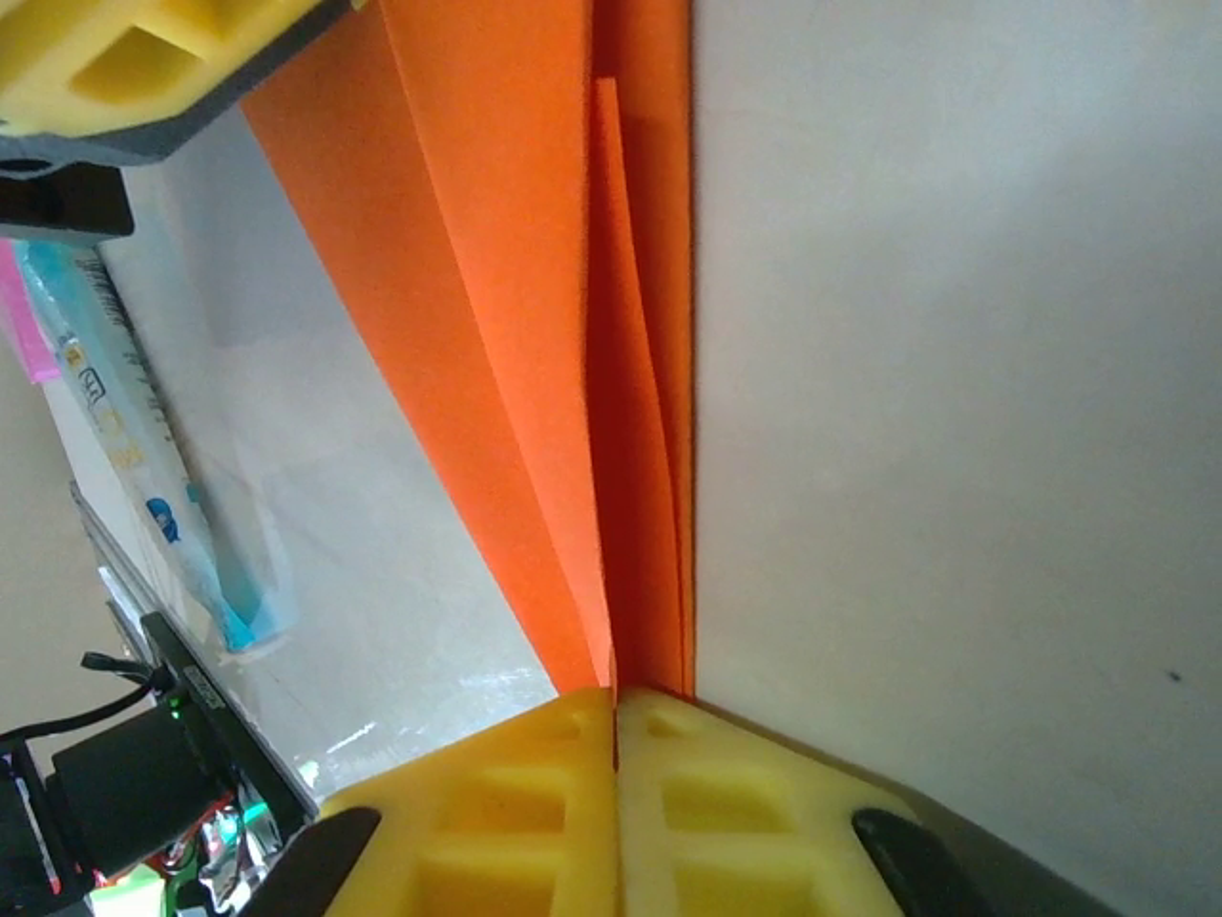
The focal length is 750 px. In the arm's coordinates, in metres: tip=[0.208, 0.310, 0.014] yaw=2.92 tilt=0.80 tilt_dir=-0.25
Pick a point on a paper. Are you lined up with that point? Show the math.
Paper: pixel (518, 325)
Going straight down, the gripper lands at: (639, 711)
Error right in the picture: about -0.015 m
Error up in the picture: about 0.049 m
Picture right, in the arm's axes = (cos(yaw), sin(yaw)) = (cos(2.92), sin(2.92)) = (-0.976, 0.220)
Picture up, in the arm's axes = (-sin(yaw), cos(yaw)) = (-0.220, -0.976)
Move = error right * picture right + error up * picture up = -0.015 * (-0.976, 0.220) + 0.049 * (-0.220, -0.976) = (0.004, -0.051) m
Goal = tip + move = (0.208, 0.310) + (0.004, -0.051) = (0.212, 0.259) m
Length of the move = sqrt(0.004^2 + (-0.051)^2) = 0.051 m
Lined up (within 0.02 m)? 0.051 >= 0.02, so no
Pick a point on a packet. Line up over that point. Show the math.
Packet: pixel (134, 440)
Going straight down, the gripper lands at: (639, 711)
Error right in the picture: about -0.204 m
Error up in the picture: about -0.023 m (measured parallel to the ground, though from here the point appears above the landing spot)
Picture right, in the arm's axes = (cos(yaw), sin(yaw)) = (cos(2.92), sin(2.92)) = (-0.976, 0.220)
Picture up, in the arm's axes = (-sin(yaw), cos(yaw)) = (-0.220, -0.976)
Move = error right * picture right + error up * picture up = -0.204 * (-0.976, 0.220) + (-0.023) * (-0.220, -0.976) = (0.204, -0.022) m
Goal = tip + move = (0.208, 0.310) + (0.204, -0.022) = (0.412, 0.288) m
Length of the move = sqrt(0.204^2 + (-0.022)^2) = 0.205 m
Lined up already (within 0.02 m)? 0.205 >= 0.02, so no
